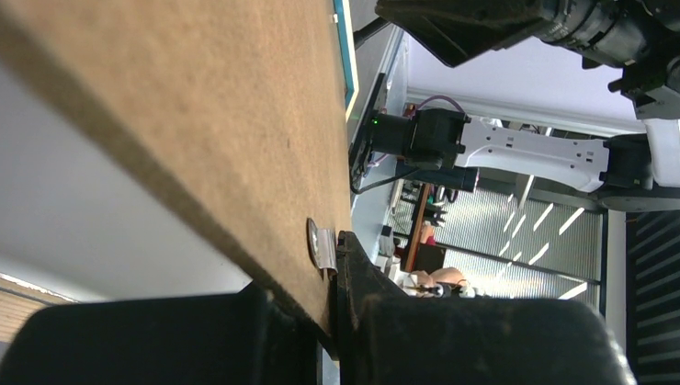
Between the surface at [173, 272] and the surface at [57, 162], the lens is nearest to the surface at [57, 162].
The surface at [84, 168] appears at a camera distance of 16.4 centimetres.
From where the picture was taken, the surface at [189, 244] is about 24.8 centimetres away.
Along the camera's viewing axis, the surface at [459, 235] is 403.8 centimetres out.
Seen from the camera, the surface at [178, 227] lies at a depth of 23.5 centimetres.
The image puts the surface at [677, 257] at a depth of 303.7 centimetres.
